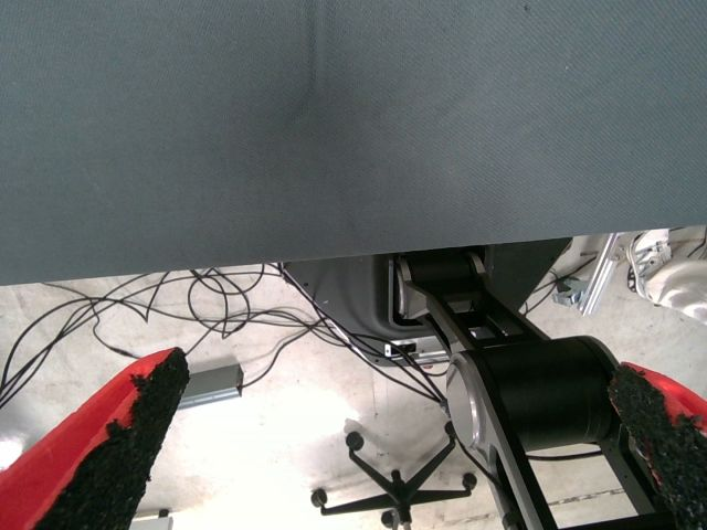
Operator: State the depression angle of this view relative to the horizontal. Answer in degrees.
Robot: approximately 58 deg
